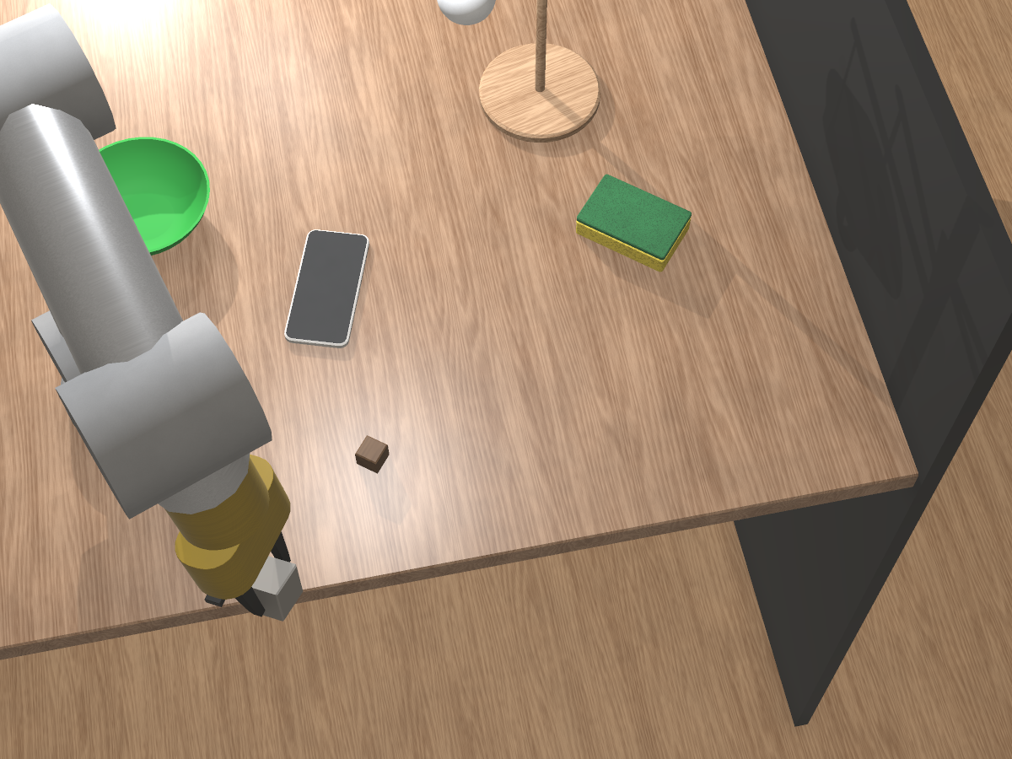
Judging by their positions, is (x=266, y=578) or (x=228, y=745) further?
(x=228, y=745)

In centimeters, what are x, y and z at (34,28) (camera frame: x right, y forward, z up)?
(-34.0, 113.9, 25.3)

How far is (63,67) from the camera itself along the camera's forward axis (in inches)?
44.59

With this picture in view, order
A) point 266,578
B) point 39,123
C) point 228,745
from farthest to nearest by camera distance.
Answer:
point 228,745 > point 266,578 > point 39,123

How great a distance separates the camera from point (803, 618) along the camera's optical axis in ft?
7.154

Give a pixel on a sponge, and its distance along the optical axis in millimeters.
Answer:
[633, 223], 1734 millimeters

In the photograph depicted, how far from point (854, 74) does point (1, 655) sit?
1.025 m

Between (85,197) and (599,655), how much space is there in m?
1.464

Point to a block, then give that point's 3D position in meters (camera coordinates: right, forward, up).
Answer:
[372,454], at (-0.136, 1.603, -0.076)

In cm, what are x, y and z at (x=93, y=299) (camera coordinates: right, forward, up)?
(-28.3, 108.5, 5.5)

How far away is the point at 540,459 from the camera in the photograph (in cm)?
162.7

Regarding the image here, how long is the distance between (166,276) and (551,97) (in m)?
0.489

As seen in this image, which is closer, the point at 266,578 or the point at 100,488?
the point at 266,578

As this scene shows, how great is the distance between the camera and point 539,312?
1714mm

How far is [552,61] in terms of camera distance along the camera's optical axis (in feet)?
6.126

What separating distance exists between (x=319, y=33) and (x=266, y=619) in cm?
95.3

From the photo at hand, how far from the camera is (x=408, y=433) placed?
5.389 feet

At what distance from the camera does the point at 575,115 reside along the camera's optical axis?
5.998 ft

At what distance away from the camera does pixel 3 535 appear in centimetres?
158.8
